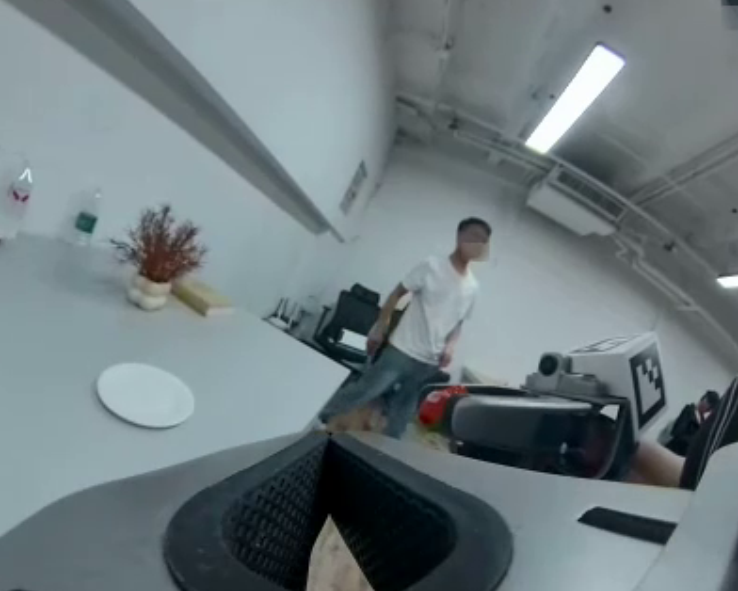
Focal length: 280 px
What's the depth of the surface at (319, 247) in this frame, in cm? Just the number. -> 307.3
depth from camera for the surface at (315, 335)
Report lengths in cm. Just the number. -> 279.9
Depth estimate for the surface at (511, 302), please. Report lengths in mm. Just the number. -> 3384
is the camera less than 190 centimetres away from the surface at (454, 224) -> No
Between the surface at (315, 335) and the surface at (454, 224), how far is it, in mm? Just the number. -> 2135
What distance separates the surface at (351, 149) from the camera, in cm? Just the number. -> 229.5
